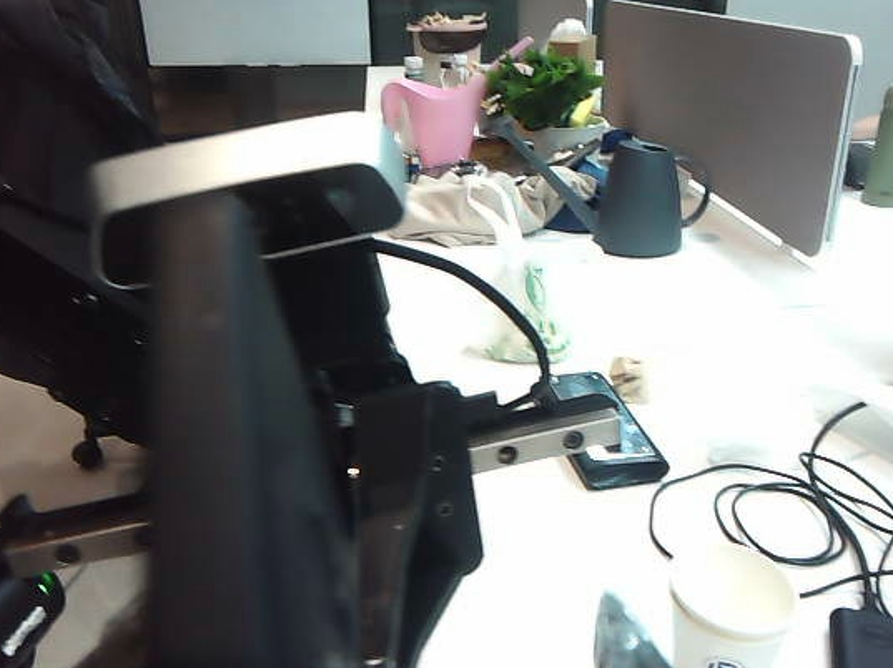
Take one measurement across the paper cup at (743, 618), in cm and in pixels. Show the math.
Real span: about 6.9 cm
Endpoints: (672, 618), (795, 618)
Span in pixels = 795 - 672 = 123 px
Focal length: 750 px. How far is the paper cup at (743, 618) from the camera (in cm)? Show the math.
Distance from the camera = focal length * real span / span in pixels = 750 * 6.9 / 123 = 42.1 cm
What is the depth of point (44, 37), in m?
1.31
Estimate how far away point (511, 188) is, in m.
1.32
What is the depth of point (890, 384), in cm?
86.0
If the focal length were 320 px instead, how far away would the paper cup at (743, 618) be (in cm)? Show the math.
Distance from the camera = focal length * real span / span in pixels = 320 * 6.9 / 123 = 18.0 cm
